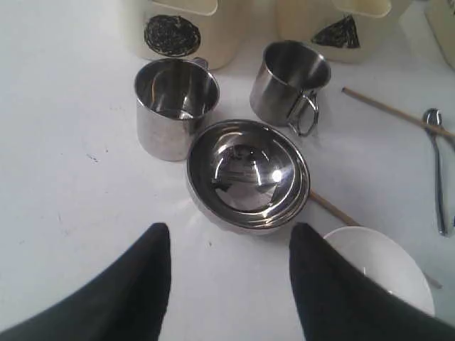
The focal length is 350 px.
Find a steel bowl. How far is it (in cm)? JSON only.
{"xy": [248, 174], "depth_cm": 34.7}
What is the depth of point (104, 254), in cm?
31.0
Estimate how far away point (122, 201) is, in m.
0.342
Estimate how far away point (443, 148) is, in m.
0.486
